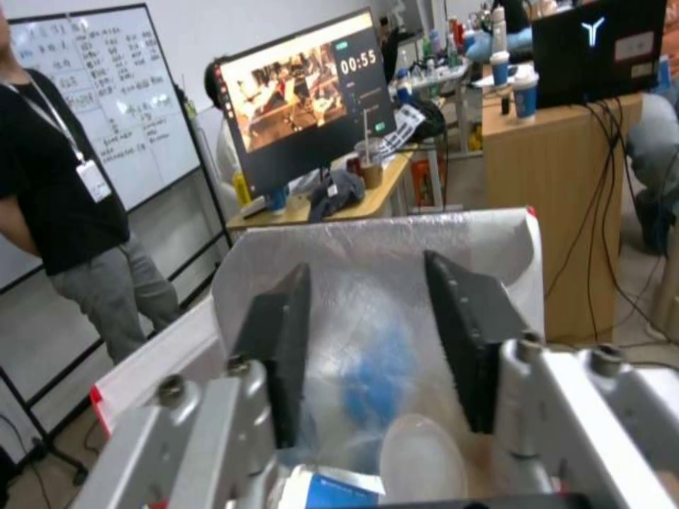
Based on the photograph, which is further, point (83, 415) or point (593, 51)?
point (83, 415)

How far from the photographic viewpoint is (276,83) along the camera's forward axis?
1.19 m

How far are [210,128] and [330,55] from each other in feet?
5.70

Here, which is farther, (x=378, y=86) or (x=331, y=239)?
(x=378, y=86)

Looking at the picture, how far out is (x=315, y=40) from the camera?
1.22m

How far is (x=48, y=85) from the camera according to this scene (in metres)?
1.34

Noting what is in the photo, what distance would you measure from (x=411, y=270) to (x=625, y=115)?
1.24 m

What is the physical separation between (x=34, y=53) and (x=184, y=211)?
3.743 feet

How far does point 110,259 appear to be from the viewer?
1.41 m

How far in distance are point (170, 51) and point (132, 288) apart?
1.57 m

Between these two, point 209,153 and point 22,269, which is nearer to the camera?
point 22,269

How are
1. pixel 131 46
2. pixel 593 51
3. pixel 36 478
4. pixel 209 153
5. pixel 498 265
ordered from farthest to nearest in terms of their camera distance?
pixel 209 153
pixel 131 46
pixel 36 478
pixel 593 51
pixel 498 265

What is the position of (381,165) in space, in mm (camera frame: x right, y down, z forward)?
(168, -279, 1387)

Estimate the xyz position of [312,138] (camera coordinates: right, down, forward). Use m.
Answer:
(-0.099, -0.329, 1.268)

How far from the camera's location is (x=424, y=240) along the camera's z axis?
295 mm

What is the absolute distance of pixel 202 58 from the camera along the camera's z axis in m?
2.70

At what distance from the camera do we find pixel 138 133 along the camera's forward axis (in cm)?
230.2

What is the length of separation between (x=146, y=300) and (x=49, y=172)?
1.936 ft

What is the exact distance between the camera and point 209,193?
2.93 meters

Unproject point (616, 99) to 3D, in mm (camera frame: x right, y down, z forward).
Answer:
(936, -403, 1163)

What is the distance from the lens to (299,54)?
1.21 metres

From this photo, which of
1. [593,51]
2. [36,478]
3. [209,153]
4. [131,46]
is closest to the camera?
[593,51]

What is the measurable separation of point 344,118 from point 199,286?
198.3 cm
